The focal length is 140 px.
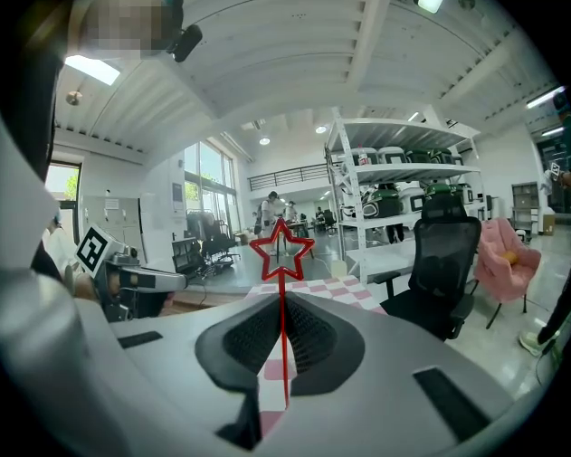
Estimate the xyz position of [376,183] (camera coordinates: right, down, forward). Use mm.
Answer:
(1104, -543, 1429)

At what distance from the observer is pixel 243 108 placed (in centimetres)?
147.1

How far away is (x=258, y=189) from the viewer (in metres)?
6.248

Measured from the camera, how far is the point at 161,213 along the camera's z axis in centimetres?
230.5

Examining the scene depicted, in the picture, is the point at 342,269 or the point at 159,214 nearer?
the point at 342,269

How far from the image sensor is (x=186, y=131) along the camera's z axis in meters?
1.613

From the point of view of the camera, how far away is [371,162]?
1.031 meters

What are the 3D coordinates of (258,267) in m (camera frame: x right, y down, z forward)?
(-0.561, 0.808, 2.743)

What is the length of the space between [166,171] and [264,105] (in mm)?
2745

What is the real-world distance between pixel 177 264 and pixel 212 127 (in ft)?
9.370

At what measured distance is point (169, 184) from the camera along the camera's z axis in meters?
2.567

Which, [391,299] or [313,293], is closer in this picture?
[313,293]

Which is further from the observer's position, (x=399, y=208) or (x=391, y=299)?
(x=399, y=208)

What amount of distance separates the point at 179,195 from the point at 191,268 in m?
1.839

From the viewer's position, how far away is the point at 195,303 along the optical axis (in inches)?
60.97

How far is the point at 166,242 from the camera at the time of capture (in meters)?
2.039

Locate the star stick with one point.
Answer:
[282,251]

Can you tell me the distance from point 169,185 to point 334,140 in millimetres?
3503
